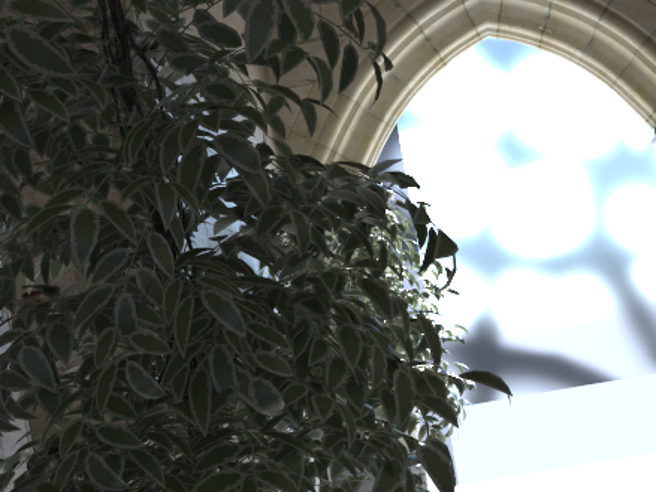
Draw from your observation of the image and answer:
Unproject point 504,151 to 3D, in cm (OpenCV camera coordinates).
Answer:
(104, -55, 778)

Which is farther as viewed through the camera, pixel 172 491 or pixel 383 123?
pixel 383 123

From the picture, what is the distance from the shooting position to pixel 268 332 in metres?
1.48

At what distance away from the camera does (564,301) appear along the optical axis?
7659 mm

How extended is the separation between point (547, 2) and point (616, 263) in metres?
2.14

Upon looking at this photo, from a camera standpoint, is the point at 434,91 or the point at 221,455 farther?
the point at 434,91

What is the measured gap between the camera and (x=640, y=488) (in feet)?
22.6

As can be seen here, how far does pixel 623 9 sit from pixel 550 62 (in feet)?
6.24

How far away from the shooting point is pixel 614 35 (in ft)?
19.5

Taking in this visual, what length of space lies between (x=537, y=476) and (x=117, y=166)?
7295 mm

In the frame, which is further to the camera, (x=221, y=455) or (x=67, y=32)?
(x=67, y=32)

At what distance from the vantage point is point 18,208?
5.11ft

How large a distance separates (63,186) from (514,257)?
20.4 feet

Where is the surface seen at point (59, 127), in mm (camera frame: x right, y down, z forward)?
(-338, -148, 1740)

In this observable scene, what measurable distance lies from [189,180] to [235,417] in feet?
1.10

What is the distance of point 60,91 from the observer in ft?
5.26

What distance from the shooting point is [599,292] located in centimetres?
763

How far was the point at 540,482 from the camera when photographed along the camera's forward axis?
26.5 feet

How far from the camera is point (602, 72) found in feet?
19.9

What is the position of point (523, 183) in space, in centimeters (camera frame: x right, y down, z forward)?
(115, -37, 775)

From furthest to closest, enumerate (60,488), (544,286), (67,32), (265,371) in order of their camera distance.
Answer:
(544,286)
(67,32)
(265,371)
(60,488)

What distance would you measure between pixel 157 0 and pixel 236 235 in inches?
13.4

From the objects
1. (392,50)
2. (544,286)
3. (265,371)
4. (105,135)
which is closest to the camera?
(265,371)
